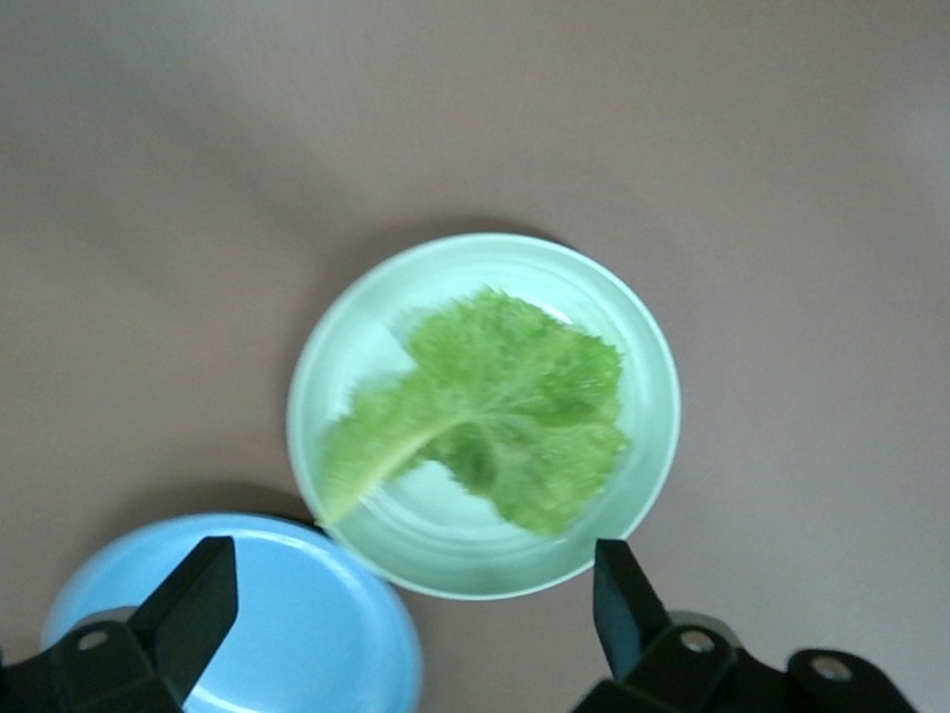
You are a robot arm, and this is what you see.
The fingertips would come level with the lettuce near [508, 395] after a forward move of 0.151 meters.
The estimated depth of the blue plate near [320, 638] from the camera is 0.351 meters.
In the plane at right angles to the fingers, the tool must move to align with the blue plate near [320, 638] by 0.067 meters left and 0.125 meters down.
To center on the lettuce near [508, 395], the arm must translate right.
